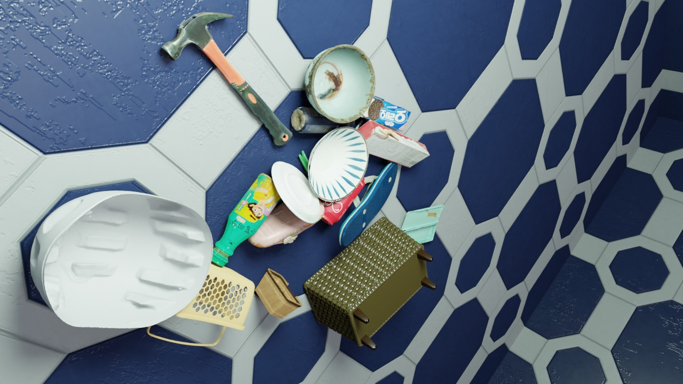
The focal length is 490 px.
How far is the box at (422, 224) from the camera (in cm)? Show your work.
Edge pixels: (432, 206), (420, 243)
Real size ≈ 12.6 cm
Size in the image = √((432 − 420)² + (243 − 206)²) = 39 px
Depth = focal length × real size ÷ size in the image = 490 × 12.6 ÷ 39 = 158.3 cm
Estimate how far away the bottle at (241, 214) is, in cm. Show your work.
Edge pixels: (272, 182), (212, 262)
Real size ≈ 21.3 cm
Size in the image = √((272 − 212)² + (262 − 182)²) = 100 px
Depth = focal length × real size ÷ size in the image = 490 × 21.3 ÷ 100 = 104.4 cm
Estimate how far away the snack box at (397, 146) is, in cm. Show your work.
Edge pixels: (357, 129), (425, 158)
Real size ≈ 18.9 cm
Size in the image = √((425 − 357)² + (158 − 129)²) = 74 px
Depth = focal length × real size ÷ size in the image = 490 × 18.9 ÷ 74 = 125.1 cm
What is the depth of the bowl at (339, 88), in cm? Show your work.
Edge pixels: (340, 44), (340, 123)
Real size ≈ 16.8 cm
Size in the image = 123 − 44 = 79 px
Depth = focal length × real size ÷ size in the image = 490 × 16.8 ÷ 79 = 104.2 cm
